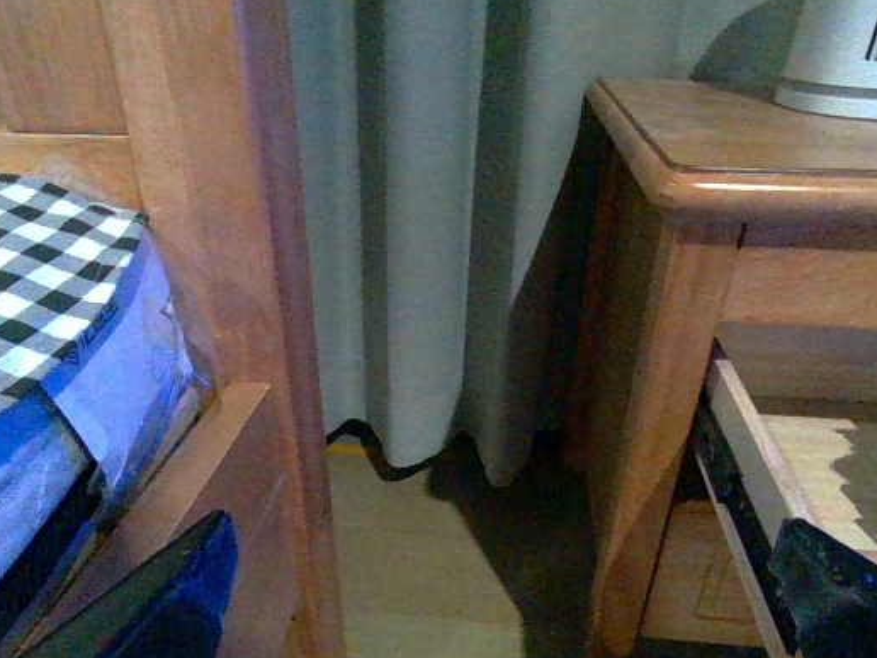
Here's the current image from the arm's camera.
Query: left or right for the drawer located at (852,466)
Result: Right
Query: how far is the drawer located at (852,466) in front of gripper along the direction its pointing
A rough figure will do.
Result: 274 mm
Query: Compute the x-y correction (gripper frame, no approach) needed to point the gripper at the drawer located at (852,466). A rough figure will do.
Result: 255 mm right, 184 mm down
